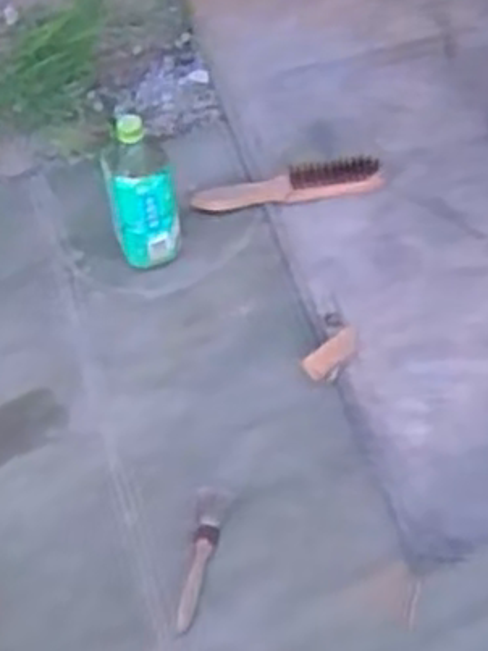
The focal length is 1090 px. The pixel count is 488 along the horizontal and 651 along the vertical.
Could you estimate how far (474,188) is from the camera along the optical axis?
1406mm

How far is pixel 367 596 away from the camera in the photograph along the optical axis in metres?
1.148

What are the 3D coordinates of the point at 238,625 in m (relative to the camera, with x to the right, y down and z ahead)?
(-0.006, 0.300, 1.153)

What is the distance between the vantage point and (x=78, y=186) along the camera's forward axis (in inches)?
58.39

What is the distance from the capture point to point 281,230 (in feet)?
4.657

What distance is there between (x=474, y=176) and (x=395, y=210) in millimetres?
123

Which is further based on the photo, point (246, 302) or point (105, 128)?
point (105, 128)

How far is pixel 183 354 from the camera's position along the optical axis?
133.8cm

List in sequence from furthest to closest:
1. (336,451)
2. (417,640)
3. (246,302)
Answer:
(246,302) → (336,451) → (417,640)

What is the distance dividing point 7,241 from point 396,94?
1.897 feet

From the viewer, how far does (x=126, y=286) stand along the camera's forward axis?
1412 mm

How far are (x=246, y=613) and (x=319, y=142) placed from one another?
63.0cm

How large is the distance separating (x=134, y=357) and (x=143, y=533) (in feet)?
0.741

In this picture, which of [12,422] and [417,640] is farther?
[12,422]

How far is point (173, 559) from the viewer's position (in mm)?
1199

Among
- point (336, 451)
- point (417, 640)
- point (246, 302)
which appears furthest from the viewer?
point (246, 302)

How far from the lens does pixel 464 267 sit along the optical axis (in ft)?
4.422

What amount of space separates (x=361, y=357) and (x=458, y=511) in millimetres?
206

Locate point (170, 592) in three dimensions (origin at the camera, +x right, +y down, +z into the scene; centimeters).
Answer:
(-7.7, 27.4, 118.1)

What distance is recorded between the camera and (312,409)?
4.158 feet

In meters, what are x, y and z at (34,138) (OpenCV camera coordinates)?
(-0.303, -0.271, 1.549)

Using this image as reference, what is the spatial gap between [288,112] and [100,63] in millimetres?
322

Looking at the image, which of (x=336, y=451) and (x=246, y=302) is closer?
(x=336, y=451)
